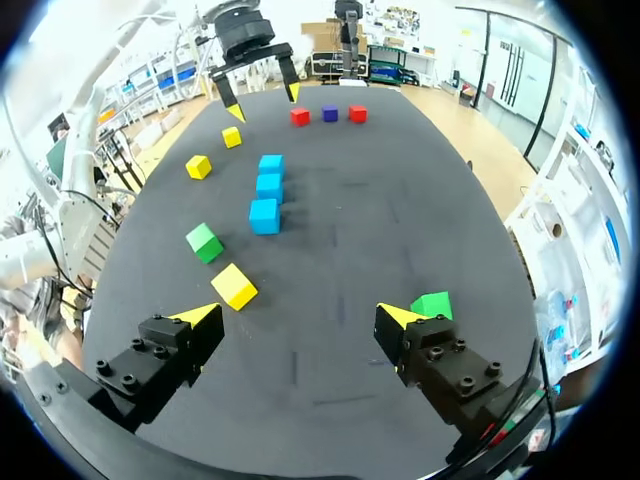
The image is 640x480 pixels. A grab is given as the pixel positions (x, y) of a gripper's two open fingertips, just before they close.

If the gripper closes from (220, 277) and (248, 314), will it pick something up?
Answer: Yes

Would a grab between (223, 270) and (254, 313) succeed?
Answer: Yes

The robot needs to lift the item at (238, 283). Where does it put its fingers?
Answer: [[217, 306], [266, 282]]

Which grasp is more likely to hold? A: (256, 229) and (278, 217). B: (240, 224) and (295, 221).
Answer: B

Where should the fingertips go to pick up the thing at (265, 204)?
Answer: [[247, 222], [288, 220]]

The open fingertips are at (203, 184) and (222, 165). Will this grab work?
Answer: No

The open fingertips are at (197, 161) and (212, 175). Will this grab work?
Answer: Yes

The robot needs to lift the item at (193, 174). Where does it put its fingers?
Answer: [[189, 182], [210, 160]]

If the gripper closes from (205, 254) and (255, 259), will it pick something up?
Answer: No

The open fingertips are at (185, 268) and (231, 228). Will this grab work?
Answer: Yes

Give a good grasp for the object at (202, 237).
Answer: [[192, 259], [223, 234]]

